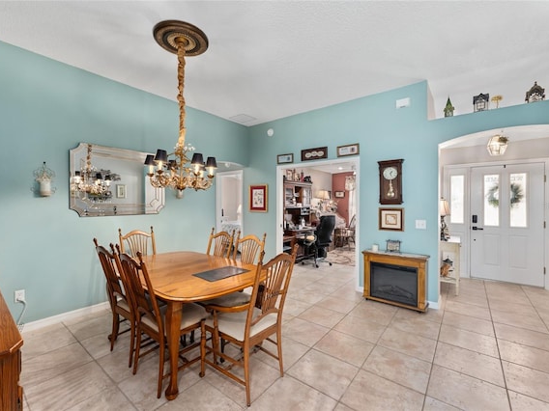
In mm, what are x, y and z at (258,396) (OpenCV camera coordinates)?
(-120, 1384, 1873)

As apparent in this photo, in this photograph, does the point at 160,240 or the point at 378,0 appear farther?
the point at 160,240

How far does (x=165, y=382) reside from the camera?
198cm

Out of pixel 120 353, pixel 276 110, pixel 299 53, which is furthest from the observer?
pixel 276 110

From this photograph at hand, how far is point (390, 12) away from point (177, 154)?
7.53ft

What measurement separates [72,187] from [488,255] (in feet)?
21.3

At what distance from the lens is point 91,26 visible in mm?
2373

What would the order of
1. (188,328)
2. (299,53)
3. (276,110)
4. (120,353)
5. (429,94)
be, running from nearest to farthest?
(188,328)
(120,353)
(299,53)
(429,94)
(276,110)

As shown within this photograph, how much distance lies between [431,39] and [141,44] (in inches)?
115

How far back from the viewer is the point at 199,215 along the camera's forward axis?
14.7 ft

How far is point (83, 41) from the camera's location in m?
2.58

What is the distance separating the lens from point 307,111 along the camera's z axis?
462 cm

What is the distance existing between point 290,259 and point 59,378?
81.4 inches

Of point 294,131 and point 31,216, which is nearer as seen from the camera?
point 31,216

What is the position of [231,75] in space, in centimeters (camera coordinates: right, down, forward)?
(-56, -166, 329)

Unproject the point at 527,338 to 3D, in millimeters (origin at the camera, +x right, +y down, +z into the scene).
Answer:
(2584, 1363, 2726)

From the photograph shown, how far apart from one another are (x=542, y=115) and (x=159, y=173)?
411cm

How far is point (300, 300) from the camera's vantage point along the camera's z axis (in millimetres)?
3728

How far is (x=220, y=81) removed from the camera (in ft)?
11.3

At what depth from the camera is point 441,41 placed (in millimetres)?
2640

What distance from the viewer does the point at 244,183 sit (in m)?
5.57

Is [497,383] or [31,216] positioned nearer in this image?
[497,383]

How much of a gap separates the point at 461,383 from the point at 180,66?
3690 mm
